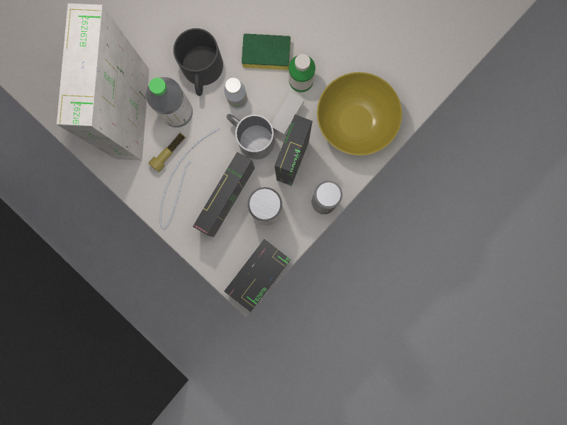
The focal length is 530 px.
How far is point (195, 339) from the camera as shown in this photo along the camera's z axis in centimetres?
169.5

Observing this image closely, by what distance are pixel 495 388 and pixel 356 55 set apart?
115.5 centimetres

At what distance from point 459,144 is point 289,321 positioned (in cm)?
80.3

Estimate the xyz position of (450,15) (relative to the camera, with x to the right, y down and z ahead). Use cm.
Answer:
(36.5, -43.0, 116.0)

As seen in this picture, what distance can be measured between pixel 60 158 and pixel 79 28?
3.241 feet

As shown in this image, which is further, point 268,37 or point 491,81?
point 491,81

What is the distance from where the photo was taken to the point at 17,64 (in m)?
1.159

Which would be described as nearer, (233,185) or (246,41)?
(233,185)

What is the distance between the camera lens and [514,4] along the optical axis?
1161 millimetres

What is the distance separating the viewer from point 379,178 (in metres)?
1.736

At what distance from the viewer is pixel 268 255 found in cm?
104.0

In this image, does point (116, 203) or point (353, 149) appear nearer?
point (353, 149)

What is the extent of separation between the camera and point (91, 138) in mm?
938

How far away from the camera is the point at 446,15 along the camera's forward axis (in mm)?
1160

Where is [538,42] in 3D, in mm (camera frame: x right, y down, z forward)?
(852, -570, 1772)

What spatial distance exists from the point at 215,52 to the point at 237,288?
51.4 cm

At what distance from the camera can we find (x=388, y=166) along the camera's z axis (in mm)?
1739
